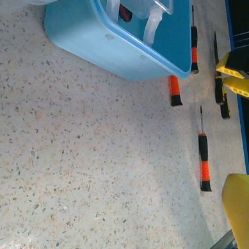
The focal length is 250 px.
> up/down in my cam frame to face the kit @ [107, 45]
up
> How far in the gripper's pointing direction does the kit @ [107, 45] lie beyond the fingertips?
around 5.4 inches
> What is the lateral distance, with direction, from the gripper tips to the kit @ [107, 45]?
0.3 inches to the right
